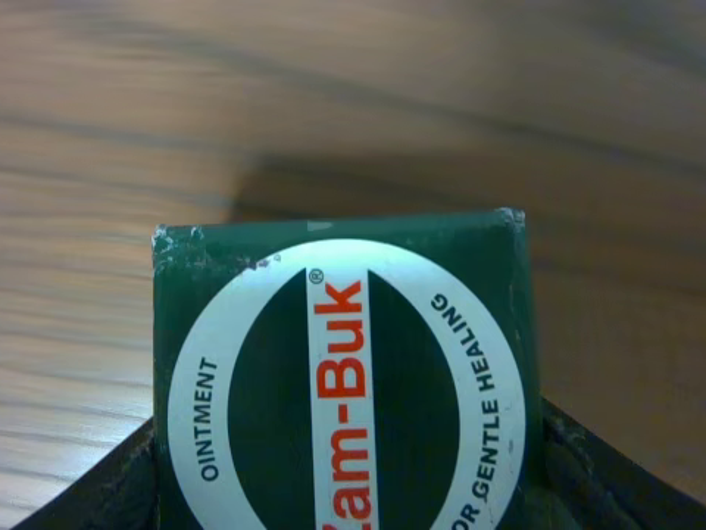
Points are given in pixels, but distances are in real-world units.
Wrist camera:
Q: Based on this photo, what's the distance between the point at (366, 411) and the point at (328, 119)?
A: roughly 0.07 meters
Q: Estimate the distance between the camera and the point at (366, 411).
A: roughly 0.07 meters
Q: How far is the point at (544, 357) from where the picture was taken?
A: roughly 0.11 meters
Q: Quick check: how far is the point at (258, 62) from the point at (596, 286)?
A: roughly 0.10 meters
